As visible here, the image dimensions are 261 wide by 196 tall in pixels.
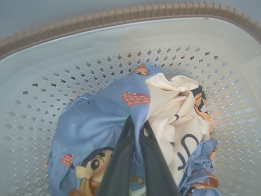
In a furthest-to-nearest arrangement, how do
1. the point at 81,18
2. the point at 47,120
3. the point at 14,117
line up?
the point at 47,120 → the point at 14,117 → the point at 81,18

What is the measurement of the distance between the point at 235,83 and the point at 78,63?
164 millimetres

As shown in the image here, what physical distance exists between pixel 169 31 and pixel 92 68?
0.08 m

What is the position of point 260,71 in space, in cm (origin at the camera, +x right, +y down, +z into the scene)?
(12.1, -2.4, 11.5)

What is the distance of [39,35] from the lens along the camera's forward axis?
0.292 ft

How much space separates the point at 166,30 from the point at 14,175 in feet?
0.61

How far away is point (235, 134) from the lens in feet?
0.51

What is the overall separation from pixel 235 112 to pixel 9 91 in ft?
0.73

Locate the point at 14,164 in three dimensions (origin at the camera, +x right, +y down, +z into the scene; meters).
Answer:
(-0.105, 0.060, 0.120)

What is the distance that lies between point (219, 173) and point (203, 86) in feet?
0.39

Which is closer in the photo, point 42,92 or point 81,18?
point 81,18

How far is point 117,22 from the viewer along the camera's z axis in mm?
99

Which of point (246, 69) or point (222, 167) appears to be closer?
point (246, 69)

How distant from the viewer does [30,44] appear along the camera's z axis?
3.48 inches

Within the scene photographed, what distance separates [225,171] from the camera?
165mm

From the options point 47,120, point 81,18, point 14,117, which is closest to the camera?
point 81,18

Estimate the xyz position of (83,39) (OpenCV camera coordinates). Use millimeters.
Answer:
(-36, -45, 101)

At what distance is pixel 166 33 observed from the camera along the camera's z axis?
0.12 meters

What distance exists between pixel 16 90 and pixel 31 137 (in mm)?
57

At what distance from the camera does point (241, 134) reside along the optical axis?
14.6 centimetres

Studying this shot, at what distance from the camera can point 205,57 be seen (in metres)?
0.14

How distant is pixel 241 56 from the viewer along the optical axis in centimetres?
12.3

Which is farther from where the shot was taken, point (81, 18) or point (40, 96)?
point (40, 96)
